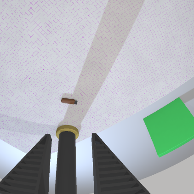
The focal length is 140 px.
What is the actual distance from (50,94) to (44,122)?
5.59 inches

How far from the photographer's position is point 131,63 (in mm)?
373

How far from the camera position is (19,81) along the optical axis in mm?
358

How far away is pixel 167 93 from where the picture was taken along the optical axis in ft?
1.525

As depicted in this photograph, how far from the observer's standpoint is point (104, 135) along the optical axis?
184.0 cm

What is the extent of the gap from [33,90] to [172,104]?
1.655 metres

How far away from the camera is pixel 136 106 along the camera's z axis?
19.10 inches

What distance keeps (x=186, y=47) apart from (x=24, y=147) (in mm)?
793

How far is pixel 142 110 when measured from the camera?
5.291 feet

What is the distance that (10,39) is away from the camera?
27.8cm

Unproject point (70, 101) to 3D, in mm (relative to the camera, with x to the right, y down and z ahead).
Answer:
(-81, 14, 417)

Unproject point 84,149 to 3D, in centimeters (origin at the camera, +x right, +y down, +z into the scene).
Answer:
(-17.8, 82.4, 203.6)

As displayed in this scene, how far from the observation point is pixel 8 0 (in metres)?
0.215

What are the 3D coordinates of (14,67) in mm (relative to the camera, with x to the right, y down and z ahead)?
(-226, -85, 327)

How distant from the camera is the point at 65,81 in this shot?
381 mm

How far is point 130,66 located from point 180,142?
1296mm

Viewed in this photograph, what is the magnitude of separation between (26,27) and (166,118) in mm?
1657
